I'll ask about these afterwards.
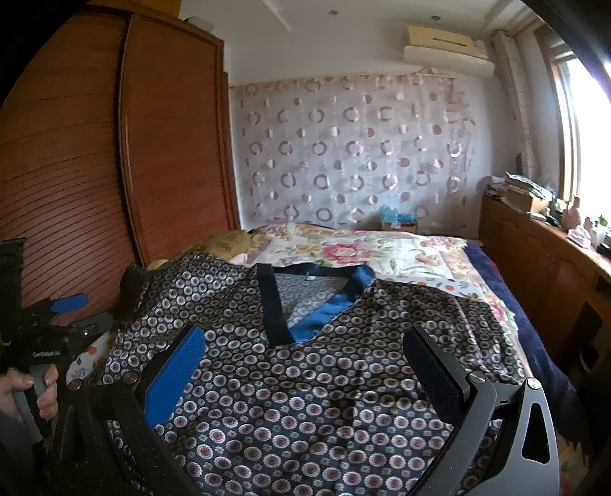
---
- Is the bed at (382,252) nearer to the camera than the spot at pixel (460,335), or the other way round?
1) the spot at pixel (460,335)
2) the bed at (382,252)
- 1) the spot at pixel (460,335)
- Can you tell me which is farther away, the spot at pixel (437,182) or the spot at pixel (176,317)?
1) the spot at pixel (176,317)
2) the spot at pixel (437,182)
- 2) the spot at pixel (437,182)
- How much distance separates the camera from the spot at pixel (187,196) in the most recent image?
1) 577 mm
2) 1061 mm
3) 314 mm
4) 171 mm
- 2) 1061 mm
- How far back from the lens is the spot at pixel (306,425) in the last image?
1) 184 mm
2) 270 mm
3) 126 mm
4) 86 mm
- 1) 184 mm
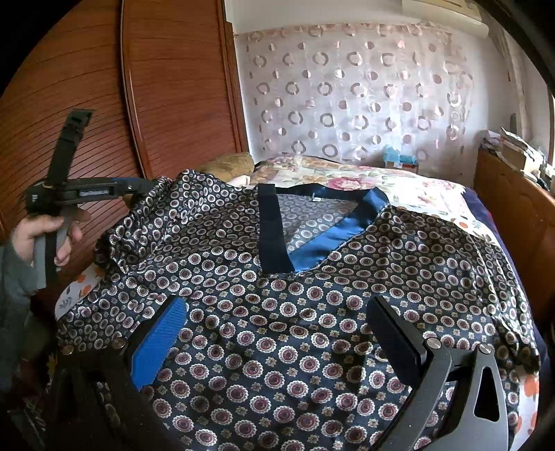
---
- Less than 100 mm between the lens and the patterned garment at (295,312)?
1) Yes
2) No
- 2) No
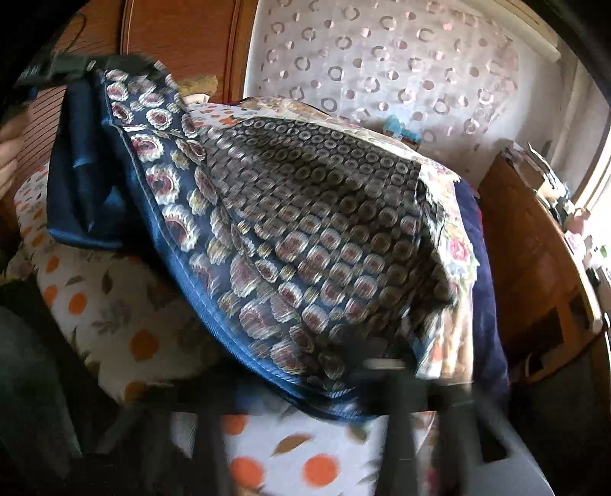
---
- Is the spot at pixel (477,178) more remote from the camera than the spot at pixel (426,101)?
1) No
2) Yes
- 2) Yes
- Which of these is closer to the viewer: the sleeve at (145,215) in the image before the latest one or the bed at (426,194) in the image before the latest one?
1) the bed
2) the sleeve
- 2) the sleeve
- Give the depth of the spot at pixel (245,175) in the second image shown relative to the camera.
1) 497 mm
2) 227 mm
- 1) 497 mm
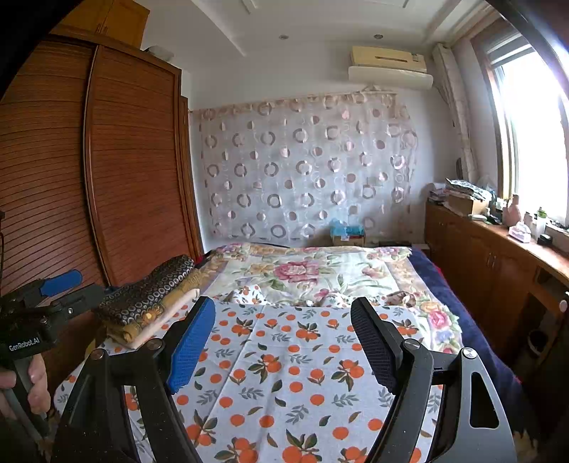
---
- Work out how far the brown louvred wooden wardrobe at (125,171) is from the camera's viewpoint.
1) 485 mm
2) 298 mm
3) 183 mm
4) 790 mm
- 4) 790 mm
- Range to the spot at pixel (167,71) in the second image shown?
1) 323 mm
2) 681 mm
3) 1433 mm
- 2) 681 mm
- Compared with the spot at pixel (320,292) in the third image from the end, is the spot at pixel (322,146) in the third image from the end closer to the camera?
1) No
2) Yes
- 1) No
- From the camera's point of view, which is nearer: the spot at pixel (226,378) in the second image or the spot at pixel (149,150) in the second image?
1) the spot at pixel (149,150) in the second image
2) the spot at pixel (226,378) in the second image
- 2) the spot at pixel (226,378) in the second image
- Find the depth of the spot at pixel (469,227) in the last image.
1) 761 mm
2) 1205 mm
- 2) 1205 mm
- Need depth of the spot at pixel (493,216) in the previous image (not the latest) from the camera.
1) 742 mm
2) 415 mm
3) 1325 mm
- 3) 1325 mm
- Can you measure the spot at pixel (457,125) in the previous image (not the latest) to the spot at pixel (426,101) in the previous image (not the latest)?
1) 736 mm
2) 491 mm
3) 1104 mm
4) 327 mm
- 4) 327 mm
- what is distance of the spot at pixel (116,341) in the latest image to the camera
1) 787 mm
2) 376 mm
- 2) 376 mm
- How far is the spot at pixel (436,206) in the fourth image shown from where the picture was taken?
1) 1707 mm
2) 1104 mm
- 1) 1707 mm
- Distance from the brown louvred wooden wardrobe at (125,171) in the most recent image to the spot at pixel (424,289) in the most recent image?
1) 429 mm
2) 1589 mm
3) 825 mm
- 2) 1589 mm
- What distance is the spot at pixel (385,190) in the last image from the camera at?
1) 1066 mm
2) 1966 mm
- 2) 1966 mm
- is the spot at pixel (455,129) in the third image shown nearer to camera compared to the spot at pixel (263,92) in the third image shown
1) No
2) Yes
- 2) Yes
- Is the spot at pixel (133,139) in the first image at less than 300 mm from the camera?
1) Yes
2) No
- 2) No
